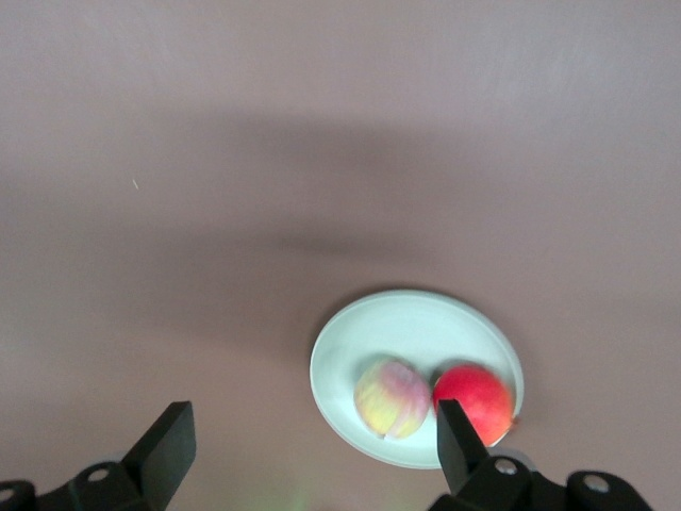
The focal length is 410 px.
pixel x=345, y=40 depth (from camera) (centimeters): 35.9
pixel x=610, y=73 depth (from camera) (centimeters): 32.1
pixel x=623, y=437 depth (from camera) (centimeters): 42.9
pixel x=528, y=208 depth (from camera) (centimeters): 37.1
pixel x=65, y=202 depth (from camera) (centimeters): 49.6
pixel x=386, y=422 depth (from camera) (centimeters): 39.9
